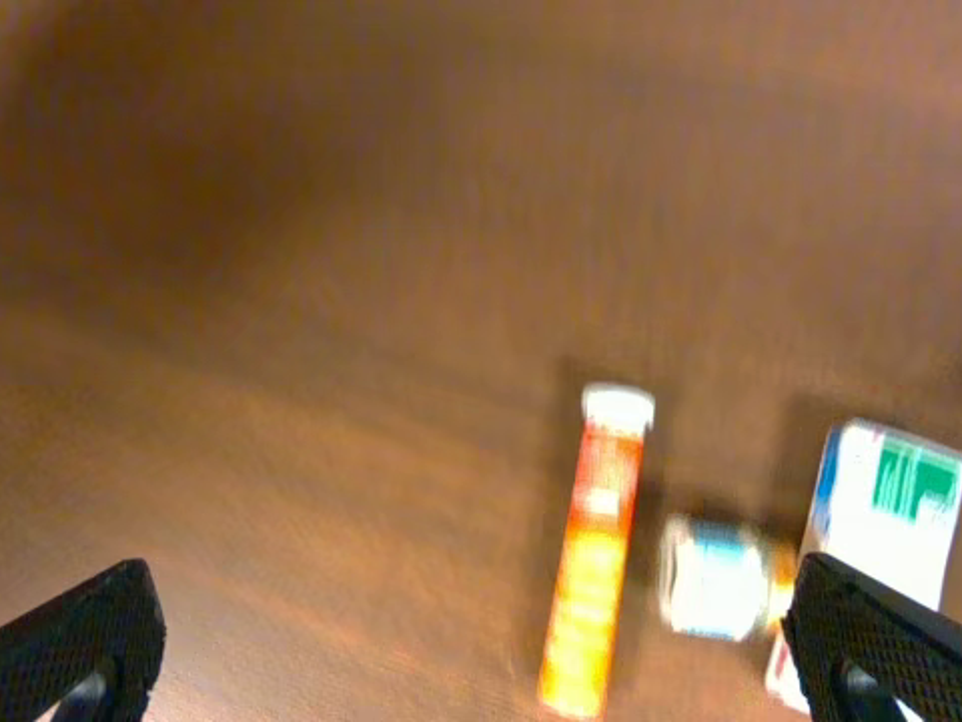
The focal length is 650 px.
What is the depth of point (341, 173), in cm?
38.8
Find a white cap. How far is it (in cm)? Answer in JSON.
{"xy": [620, 408], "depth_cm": 29.9}
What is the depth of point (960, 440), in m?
0.31
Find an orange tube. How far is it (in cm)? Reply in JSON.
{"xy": [574, 658], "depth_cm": 27.4}
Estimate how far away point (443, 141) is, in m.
0.39
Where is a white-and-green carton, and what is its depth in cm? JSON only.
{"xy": [890, 478], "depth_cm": 28.1}
